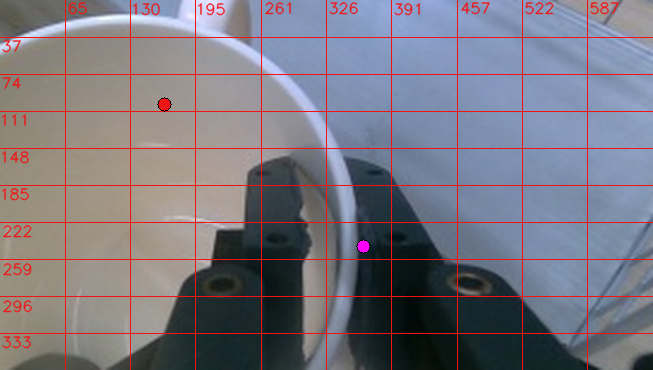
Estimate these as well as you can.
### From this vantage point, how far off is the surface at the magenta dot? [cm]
8.3 centimeters

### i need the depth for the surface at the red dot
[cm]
13.7 centimeters

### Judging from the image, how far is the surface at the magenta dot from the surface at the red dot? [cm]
8.0 centimeters

